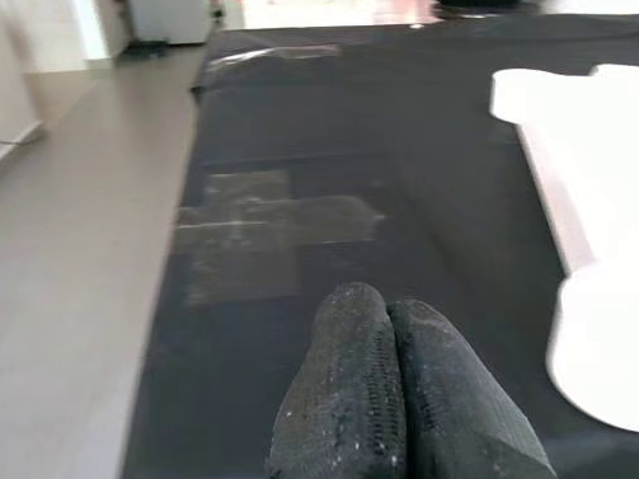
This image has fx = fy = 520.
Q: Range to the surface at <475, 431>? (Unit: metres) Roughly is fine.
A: 0.06 m
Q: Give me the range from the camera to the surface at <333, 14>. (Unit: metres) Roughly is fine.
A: 1.40 m
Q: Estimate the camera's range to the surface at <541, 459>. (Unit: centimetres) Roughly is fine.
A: 6 cm
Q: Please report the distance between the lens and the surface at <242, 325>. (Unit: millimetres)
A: 266 mm
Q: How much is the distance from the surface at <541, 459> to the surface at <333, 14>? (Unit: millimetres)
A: 1475 mm
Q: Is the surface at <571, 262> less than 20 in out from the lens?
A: yes
